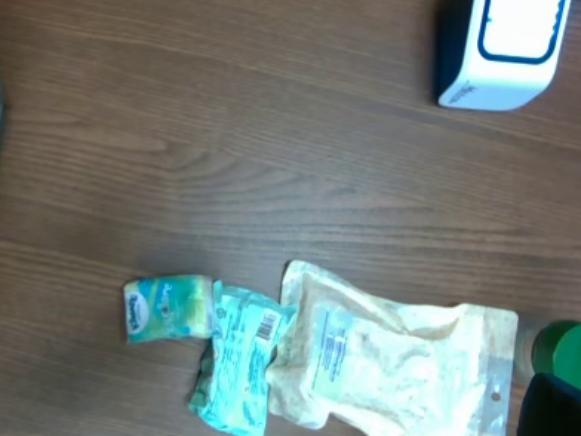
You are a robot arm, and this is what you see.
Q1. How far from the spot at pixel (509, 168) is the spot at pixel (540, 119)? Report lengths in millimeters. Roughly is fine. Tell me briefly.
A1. Approximately 64 millimeters.

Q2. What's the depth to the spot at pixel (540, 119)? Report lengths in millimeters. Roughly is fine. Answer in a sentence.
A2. The spot at pixel (540, 119) sits about 529 millimeters away.

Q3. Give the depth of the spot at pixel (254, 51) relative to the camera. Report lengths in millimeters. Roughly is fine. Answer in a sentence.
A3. Its depth is about 471 millimeters.

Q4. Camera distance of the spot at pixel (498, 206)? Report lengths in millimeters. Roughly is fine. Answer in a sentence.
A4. It's 509 millimeters away.

